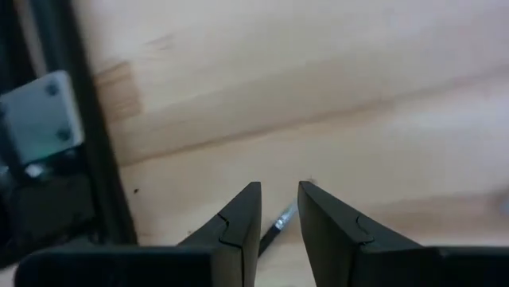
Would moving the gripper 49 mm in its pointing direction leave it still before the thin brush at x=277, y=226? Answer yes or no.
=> no
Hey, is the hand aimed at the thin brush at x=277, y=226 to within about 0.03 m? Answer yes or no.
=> no
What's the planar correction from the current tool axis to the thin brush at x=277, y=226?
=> right 3 mm and down 46 mm
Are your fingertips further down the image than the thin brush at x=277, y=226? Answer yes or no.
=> no
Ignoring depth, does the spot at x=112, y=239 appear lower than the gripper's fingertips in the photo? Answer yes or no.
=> yes
